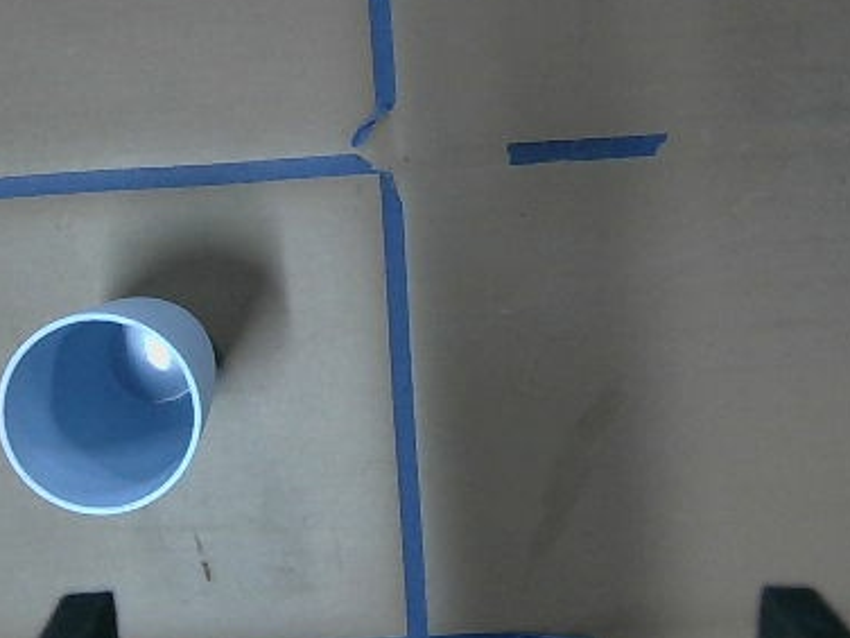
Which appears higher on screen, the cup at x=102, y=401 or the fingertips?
The cup at x=102, y=401
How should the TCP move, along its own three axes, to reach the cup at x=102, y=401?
0.133 m to the left, then 0.059 m down, then 0.320 m forward
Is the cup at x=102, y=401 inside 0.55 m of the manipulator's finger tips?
Yes
